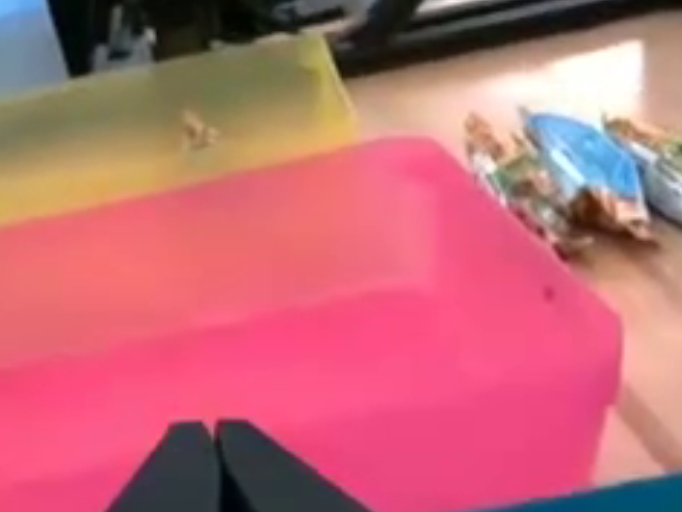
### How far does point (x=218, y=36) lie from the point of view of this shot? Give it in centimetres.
75.8cm.

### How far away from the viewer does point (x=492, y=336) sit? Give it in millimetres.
380mm.

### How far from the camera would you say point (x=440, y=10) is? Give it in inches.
32.4in.

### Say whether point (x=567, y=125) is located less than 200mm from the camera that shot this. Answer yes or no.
No.

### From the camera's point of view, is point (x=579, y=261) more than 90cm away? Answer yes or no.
No.

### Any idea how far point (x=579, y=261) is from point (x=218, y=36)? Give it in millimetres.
401mm.

